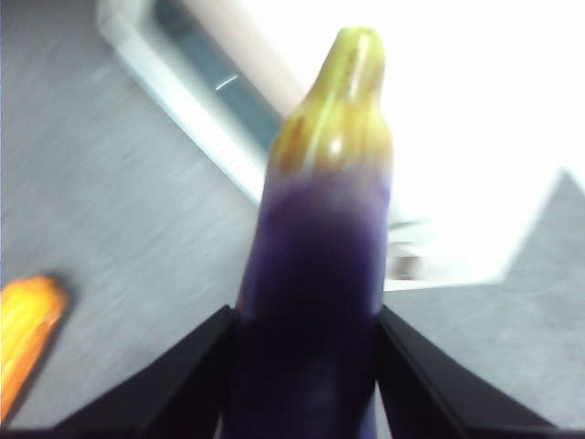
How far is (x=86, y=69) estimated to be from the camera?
1.244 feet

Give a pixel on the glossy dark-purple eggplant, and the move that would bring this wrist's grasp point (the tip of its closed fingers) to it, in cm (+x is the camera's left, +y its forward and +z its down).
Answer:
[314,275], offset (-0.3, -2.7, -1.6)

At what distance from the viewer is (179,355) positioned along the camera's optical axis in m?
0.09

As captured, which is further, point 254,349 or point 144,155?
point 144,155

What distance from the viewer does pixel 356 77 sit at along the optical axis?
106 millimetres

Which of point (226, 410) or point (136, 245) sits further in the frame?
point (136, 245)

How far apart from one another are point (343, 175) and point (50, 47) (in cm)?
38.4

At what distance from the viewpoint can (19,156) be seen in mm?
345

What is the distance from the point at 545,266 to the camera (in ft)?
2.05

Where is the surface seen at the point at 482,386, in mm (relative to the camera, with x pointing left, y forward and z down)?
(-33, 76, 31)

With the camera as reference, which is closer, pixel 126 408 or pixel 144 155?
pixel 126 408

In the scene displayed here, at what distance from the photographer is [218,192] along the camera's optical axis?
1.375 ft

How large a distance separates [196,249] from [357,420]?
32.2 centimetres

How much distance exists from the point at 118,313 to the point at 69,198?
10.8 centimetres

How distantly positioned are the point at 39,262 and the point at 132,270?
0.232ft

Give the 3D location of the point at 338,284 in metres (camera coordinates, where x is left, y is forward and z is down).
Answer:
(-0.009, 0.097, 0.016)

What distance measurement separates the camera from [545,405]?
56.9 centimetres

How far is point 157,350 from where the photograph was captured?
1.202ft
